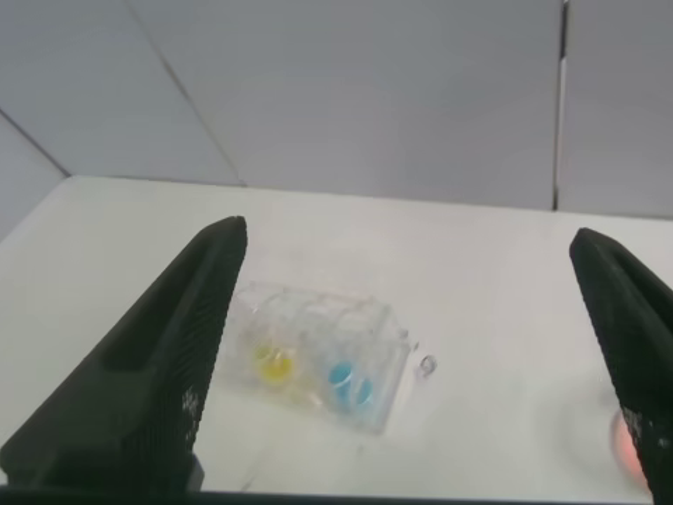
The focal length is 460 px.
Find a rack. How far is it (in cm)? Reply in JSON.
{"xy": [361, 326], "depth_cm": 37.2}
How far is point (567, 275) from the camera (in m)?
0.412
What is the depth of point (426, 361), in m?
0.400
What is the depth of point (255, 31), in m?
0.414
